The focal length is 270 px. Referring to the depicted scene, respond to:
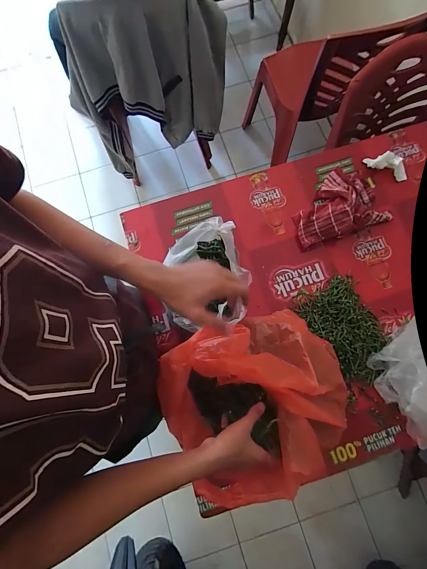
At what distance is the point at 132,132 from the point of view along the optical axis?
1.57m

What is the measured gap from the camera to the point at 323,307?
0.71m

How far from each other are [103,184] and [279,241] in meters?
1.40

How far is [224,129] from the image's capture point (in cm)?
167.4

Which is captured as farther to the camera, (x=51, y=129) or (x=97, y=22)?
(x=51, y=129)

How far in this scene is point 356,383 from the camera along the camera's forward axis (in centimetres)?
67.8

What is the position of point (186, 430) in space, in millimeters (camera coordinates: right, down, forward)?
(-51, 279, 516)

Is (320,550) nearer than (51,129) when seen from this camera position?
Yes

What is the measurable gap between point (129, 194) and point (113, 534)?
188.3cm

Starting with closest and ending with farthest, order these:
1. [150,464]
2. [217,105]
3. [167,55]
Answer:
[150,464], [167,55], [217,105]

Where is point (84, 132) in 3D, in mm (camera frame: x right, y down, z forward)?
(-832, -977, 1742)

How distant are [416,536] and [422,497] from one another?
16.3 cm

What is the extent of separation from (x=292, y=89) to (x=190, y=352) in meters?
1.46

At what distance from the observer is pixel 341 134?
3.099ft

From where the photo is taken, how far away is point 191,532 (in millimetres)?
1316

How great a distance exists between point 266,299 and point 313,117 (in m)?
0.98

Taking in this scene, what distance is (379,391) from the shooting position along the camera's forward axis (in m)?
0.66

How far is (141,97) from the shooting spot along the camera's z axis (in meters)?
1.12

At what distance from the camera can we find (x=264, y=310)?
0.73m

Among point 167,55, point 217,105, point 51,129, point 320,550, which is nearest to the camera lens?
point 167,55

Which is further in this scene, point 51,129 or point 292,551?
point 51,129

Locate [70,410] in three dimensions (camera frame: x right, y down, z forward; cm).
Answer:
(-13.3, 11.7, 25.1)

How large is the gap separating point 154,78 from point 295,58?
2.179 feet
